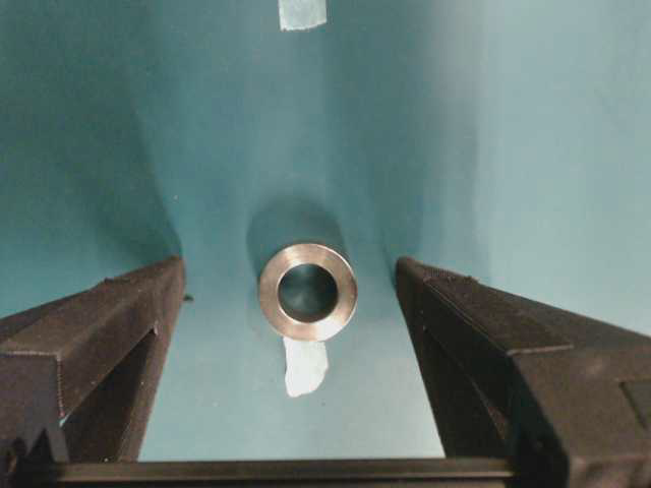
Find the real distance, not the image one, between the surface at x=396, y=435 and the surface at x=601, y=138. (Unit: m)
Around 0.094 metres, point to point.
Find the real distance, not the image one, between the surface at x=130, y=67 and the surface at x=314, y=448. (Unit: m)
Around 0.109 metres, point to point.
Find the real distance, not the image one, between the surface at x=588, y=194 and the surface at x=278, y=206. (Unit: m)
Around 0.079 metres, point to point.
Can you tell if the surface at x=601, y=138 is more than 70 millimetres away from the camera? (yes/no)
yes
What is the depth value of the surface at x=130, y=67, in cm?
About 15.9 centimetres.
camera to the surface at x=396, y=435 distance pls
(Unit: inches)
Depth: 6.8 inches.
